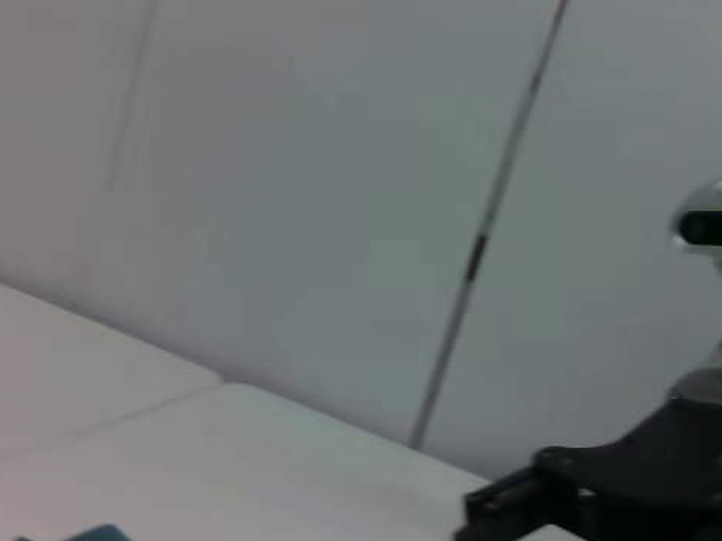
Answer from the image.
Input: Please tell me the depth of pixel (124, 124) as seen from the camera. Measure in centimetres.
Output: Close to 91.1 centimetres.
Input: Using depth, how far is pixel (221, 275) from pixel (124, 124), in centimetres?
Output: About 17.8 centimetres.
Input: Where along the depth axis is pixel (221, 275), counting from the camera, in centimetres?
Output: 88.7 centimetres or so.
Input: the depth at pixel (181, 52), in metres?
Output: It's roughly 0.883 metres from the lens.
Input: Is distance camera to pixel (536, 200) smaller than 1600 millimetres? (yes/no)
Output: Yes.
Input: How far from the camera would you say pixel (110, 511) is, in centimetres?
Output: 55.9 centimetres, roughly.
